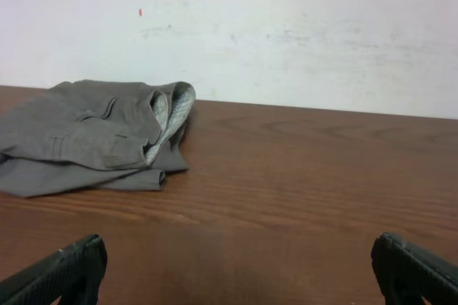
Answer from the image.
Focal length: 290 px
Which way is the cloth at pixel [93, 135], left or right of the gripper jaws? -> It's left for the cloth at pixel [93, 135].
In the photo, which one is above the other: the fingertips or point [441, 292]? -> The fingertips appear above point [441, 292] in the photo.
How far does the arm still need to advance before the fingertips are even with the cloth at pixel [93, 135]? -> Estimated 25.8 cm.
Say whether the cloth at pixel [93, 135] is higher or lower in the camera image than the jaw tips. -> In the camera image, the cloth at pixel [93, 135] appears higher than the jaw tips.
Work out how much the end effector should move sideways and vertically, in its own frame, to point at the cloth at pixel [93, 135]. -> The gripper should go 18.6 cm left and 7.1 cm down.
